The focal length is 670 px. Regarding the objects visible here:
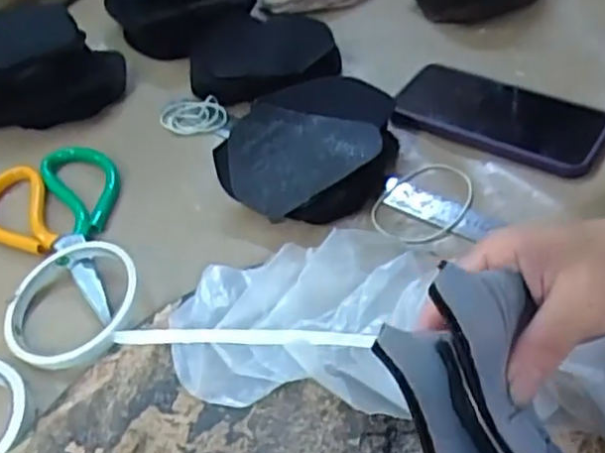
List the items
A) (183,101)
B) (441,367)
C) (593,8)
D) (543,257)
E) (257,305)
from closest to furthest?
1. (441,367)
2. (543,257)
3. (257,305)
4. (183,101)
5. (593,8)

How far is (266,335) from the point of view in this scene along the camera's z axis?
1.241 ft

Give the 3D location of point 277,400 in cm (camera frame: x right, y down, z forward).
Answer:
(-1.3, 9.5, 36.3)

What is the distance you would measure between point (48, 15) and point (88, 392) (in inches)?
12.13

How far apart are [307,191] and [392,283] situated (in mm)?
102

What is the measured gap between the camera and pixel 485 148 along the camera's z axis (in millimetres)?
498

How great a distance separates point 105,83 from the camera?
57.6cm

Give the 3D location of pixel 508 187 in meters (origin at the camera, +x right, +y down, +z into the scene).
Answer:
(0.151, -0.028, 0.480)

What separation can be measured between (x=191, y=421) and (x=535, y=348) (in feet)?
0.610

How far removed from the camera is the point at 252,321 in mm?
387

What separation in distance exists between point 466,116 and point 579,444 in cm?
27.3

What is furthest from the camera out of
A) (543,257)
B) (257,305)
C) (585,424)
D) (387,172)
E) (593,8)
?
(593,8)

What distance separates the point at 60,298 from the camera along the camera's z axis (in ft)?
1.447

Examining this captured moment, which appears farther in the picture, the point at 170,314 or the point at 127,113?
the point at 127,113

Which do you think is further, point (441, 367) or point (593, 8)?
point (593, 8)

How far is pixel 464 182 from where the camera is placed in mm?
489

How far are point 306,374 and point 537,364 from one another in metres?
0.132

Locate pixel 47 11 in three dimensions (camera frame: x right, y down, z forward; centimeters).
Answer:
(-19.5, -16.5, 53.5)

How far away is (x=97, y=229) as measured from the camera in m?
0.475

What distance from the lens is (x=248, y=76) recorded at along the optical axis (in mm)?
534

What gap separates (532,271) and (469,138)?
228mm

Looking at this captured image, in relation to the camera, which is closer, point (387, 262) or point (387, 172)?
point (387, 262)

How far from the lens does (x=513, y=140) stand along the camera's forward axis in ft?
1.616
